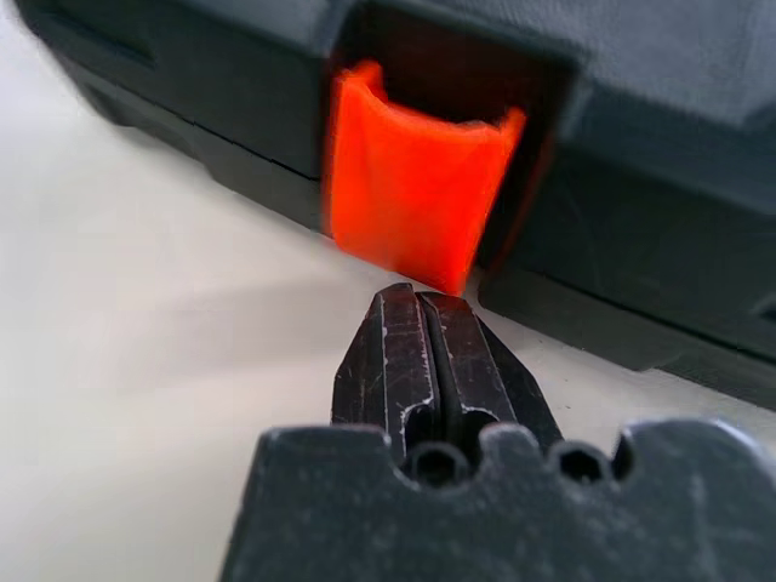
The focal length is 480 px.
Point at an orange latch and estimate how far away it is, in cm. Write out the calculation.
Position in the image: (415, 182)
Endpoints: (328, 149), (492, 204)
Apparent size = √((492 − 328)² + (204 − 149)²) = 173 px
Actual size ≈ 2.9 cm
Depth = focal length × actual size ÷ apparent size = 480 × 2.9 ÷ 173 = 8.0 cm
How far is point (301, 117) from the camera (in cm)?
7.9
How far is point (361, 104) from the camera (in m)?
0.067
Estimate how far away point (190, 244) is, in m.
0.114
